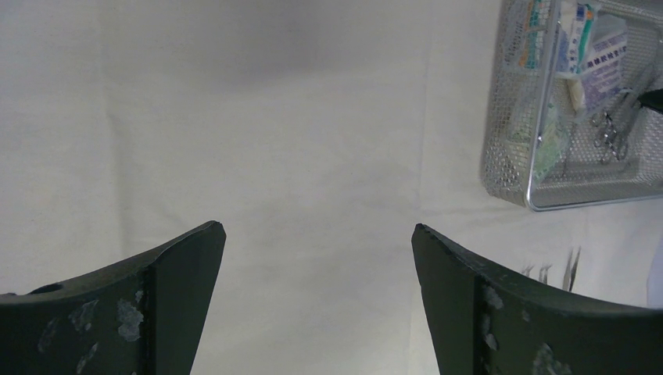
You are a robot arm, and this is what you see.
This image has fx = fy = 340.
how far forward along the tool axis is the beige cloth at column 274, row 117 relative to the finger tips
Something like 150 mm.
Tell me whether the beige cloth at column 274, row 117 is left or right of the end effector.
Pretty sure it's left.
